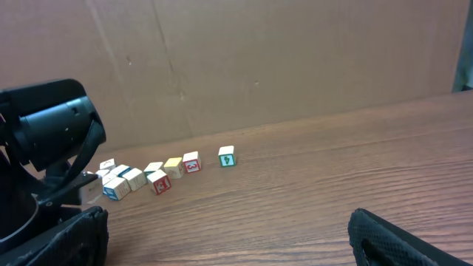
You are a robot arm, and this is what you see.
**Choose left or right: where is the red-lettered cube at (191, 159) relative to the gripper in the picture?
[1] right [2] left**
2

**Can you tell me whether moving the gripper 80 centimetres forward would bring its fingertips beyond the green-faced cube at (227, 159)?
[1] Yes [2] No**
1

